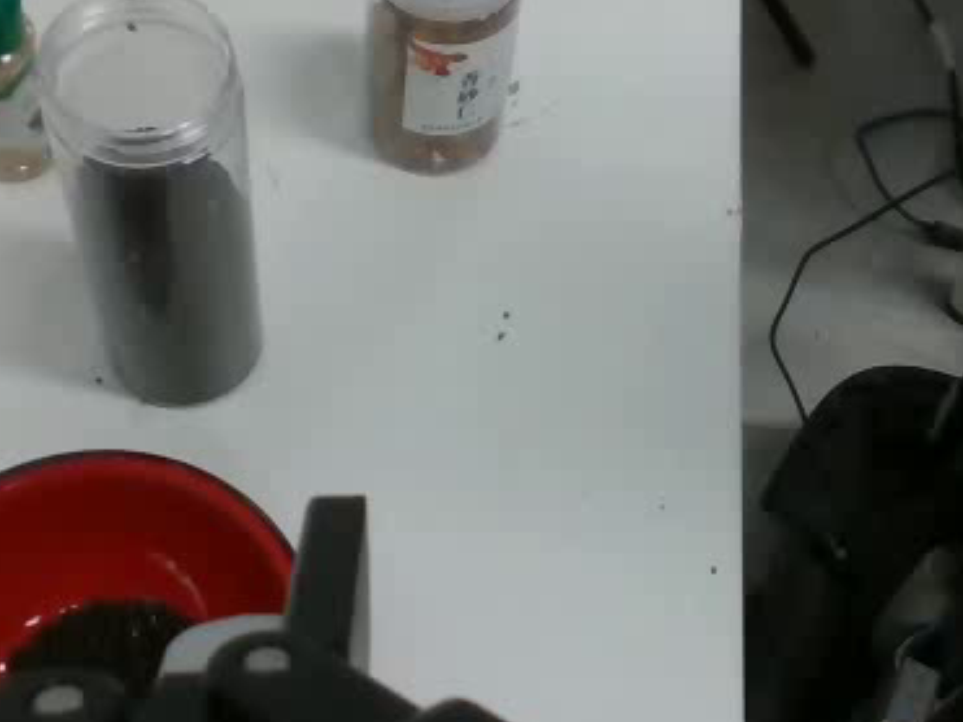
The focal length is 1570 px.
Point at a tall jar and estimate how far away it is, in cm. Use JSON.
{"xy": [151, 198], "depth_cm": 51.1}
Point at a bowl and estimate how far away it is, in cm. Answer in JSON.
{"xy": [53, 624], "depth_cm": 57.9}
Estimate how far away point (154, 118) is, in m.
0.492
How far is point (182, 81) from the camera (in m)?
0.498
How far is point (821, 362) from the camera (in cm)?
129.8
